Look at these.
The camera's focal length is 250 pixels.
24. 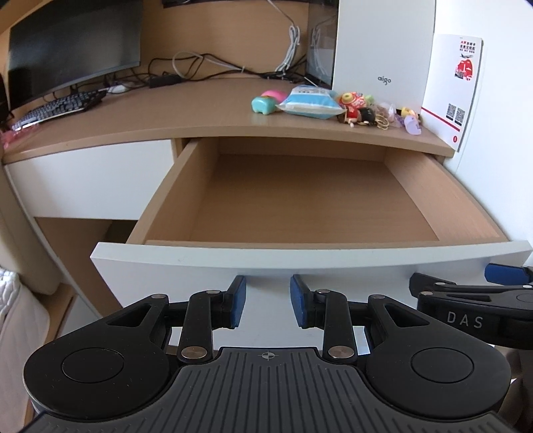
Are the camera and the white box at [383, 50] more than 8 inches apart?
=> yes
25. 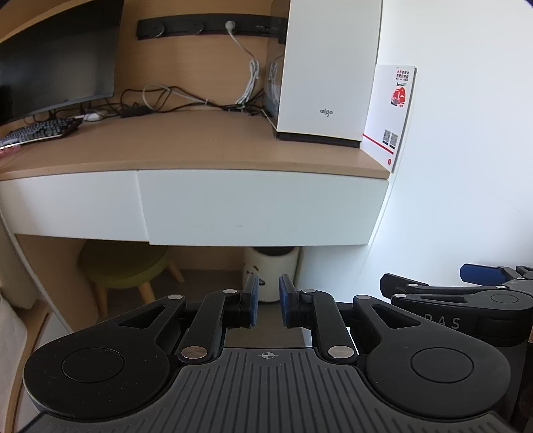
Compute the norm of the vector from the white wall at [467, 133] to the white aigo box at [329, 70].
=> ~13.1 inches
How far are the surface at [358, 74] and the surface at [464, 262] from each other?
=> ~17.2 inches
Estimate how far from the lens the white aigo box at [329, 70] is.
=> ~18.2 inches
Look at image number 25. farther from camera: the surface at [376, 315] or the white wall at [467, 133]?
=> the white wall at [467, 133]
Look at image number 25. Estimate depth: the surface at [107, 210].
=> ~16.0 inches
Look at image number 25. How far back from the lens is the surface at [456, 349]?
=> ~2.0 inches
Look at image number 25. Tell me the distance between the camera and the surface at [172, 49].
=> ~27.0 inches
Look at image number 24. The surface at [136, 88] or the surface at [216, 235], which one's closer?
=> the surface at [216, 235]
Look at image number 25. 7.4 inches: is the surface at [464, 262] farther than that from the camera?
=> yes
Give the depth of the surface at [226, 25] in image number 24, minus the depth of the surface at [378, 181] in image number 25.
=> 6.6 inches
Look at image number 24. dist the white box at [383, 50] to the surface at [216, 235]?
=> ~17.6 inches
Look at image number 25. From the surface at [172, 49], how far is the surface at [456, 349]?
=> ~39.2 inches
